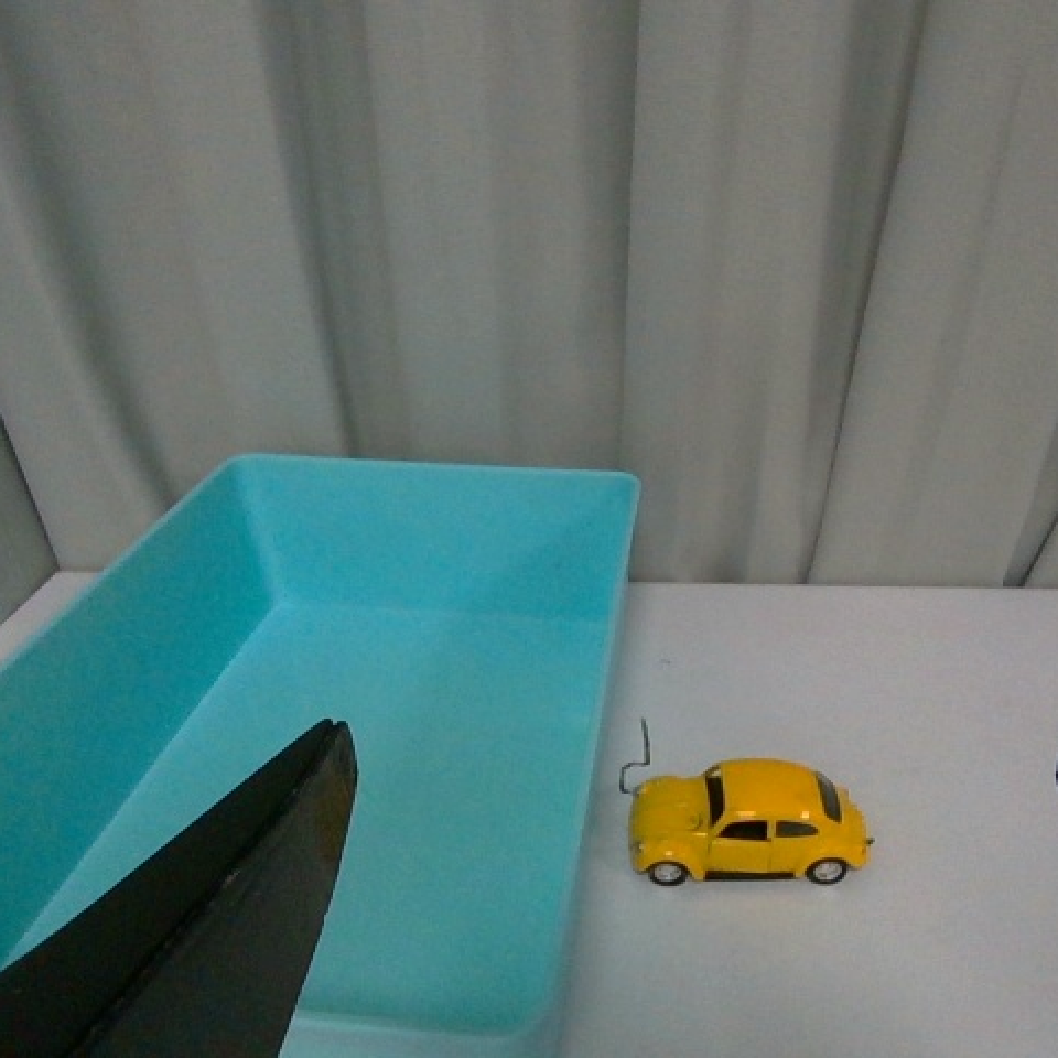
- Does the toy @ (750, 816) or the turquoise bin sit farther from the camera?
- the turquoise bin
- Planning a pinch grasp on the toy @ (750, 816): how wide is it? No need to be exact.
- 2in
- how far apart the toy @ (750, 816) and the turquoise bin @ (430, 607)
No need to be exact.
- 10in
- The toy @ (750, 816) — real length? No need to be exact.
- 4in
